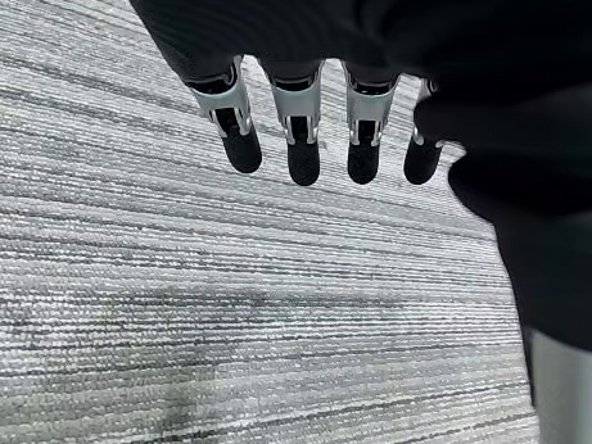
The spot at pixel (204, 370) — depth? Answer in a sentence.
The camera is 26.5 cm from the spot at pixel (204, 370).
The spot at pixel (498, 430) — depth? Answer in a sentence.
The camera is 33.8 cm from the spot at pixel (498, 430).
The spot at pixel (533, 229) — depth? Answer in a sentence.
The camera is 5.7 cm from the spot at pixel (533, 229).
